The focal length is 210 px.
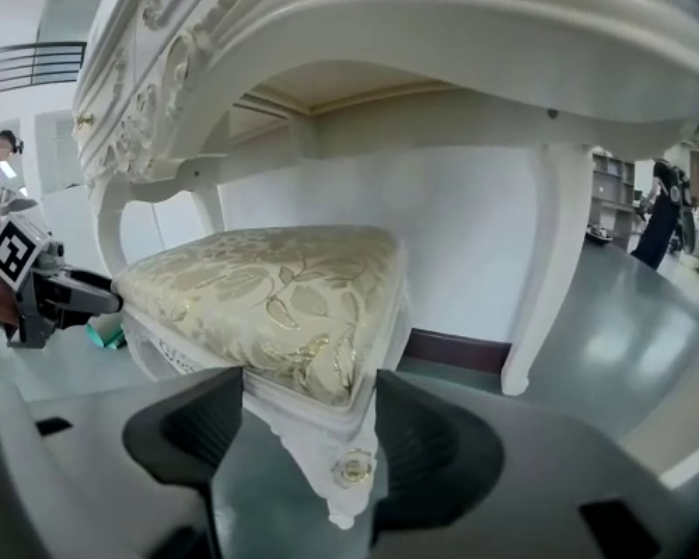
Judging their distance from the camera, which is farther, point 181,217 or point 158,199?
point 181,217

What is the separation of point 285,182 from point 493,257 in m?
0.526

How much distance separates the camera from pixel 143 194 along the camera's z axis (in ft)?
1.167

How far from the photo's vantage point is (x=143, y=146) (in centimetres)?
10.0

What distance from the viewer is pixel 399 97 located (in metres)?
0.325

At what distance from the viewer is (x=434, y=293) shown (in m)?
0.509

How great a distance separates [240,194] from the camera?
57.5cm

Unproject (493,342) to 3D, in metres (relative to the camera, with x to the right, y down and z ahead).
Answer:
(0.374, 0.161, 0.502)

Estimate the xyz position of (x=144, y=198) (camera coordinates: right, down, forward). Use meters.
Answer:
(-0.519, -0.210, 0.366)

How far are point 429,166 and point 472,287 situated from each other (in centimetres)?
28.1

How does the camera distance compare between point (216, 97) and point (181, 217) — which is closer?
point (216, 97)

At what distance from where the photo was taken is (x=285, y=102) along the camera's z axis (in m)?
0.246

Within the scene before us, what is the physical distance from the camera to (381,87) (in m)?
0.270

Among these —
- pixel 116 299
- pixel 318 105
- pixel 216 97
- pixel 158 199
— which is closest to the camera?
pixel 216 97

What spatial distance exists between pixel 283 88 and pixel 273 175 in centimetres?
31.6

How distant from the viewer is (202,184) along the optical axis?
1.697 ft

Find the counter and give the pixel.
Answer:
[423,0]

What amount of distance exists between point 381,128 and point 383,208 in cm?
16.7
